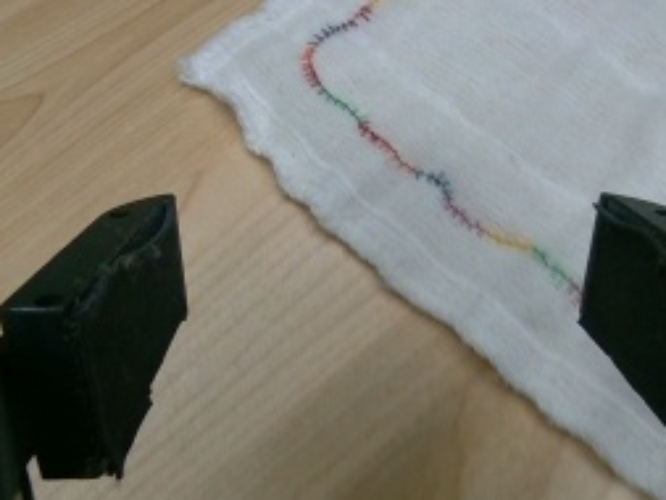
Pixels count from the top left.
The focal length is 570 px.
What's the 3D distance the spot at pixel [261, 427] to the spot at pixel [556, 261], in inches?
3.4
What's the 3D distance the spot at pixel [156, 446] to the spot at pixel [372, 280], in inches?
2.6
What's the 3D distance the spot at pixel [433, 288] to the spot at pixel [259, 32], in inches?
4.2
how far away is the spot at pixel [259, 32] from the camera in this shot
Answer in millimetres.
193
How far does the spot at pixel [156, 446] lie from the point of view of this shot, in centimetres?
13.5
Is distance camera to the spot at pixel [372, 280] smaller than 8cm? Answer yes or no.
no
